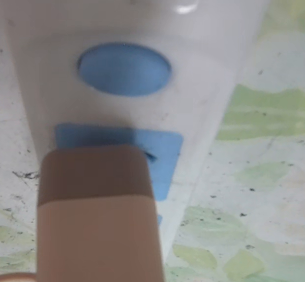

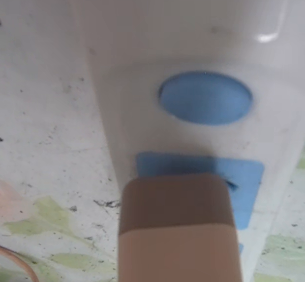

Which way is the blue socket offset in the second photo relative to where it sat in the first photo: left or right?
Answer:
right
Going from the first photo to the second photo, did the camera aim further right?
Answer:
no
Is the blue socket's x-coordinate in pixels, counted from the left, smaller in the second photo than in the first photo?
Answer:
no
